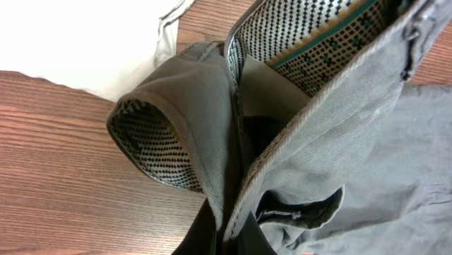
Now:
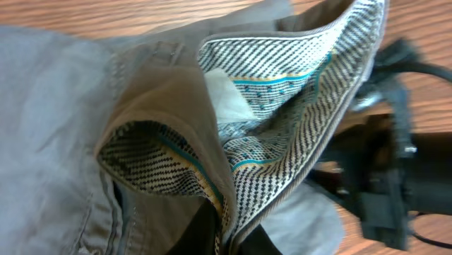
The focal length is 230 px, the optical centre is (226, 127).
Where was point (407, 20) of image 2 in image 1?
out of view
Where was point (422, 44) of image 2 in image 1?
out of view
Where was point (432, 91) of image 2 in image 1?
out of view
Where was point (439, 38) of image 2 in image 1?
out of view
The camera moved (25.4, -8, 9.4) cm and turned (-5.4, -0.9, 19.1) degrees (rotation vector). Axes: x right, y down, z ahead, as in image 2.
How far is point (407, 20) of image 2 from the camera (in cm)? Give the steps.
In image 1: out of view, so can't triangulate
Depth by eye ≈ 24.9 cm
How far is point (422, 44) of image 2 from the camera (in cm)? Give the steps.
In image 1: out of view, so can't triangulate
Depth by eye ≈ 25.7 cm
